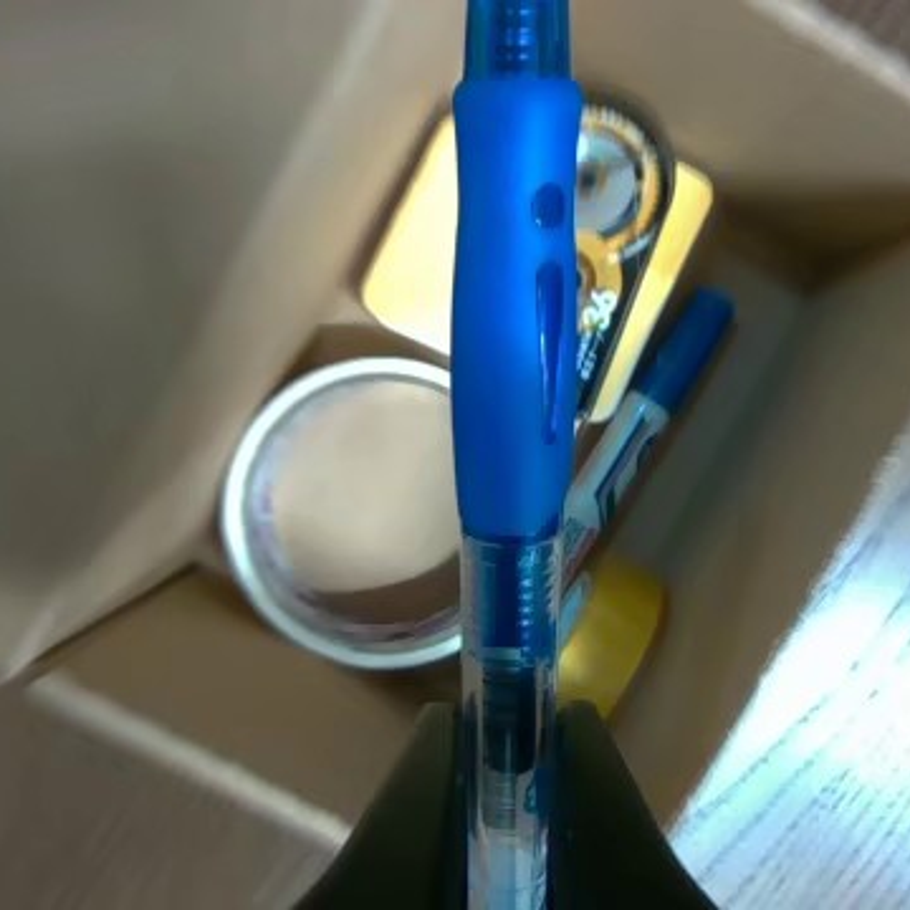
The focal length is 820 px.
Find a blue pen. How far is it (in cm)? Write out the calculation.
Position in the image: (514, 332)
Endpoints: (456, 453), (572, 453)
Span in the image = 572 − 456 = 116 px
Physical span ≈ 1.1 cm
Depth = focal length × physical span ÷ span in the image = 820 × 1.1 ÷ 116 = 7.8 cm
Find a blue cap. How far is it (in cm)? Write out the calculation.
Position in the image: (683, 355)
Endpoints: (655, 401), (721, 293)
Span in the image = √((721 − 655)² + (401 − 293)²) = 127 px
Physical span ≈ 3.9 cm
Depth = focal length × physical span ÷ span in the image = 820 × 3.9 ÷ 127 = 25.2 cm
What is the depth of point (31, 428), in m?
0.163
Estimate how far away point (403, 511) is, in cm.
25.9
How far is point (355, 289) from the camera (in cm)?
24.9
